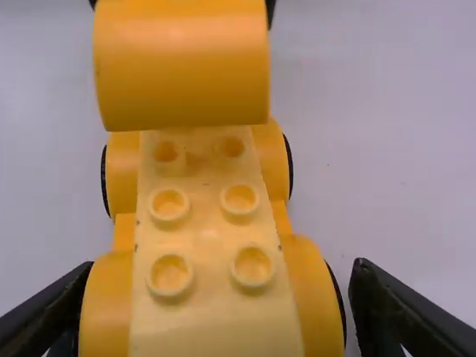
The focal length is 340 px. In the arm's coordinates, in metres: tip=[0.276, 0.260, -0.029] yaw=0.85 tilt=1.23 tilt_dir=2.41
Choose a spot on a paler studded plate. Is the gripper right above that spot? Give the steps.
Paler studded plate: at (210, 315)
Spot straight below the gripper: (226, 278)
Error right in the picture ≈ -0.004 m
Error up in the picture ≈ -0.021 m
Picture right, in the arm's axes = (cos(yaw), sin(yaw)) = (cos(0.85), sin(0.85)) = (0.660, 0.751)
Picture up, in the arm's axes = (-sin(yaw), cos(yaw)) = (-0.751, 0.660)
Move = error right · picture right + error up · picture up = -0.004 · (0.660, 0.751) + (-0.021) · (-0.751, 0.660) = (0.013, -0.017) m
Target = tip + move = (0.276, 0.260) + (0.013, -0.017) = (0.289, 0.243) m
Length of the move = √(0.013² + (-0.017)²) = 0.021 m
Lined up (within 0.02 m)? 0.021 ≥ 0.02, so no
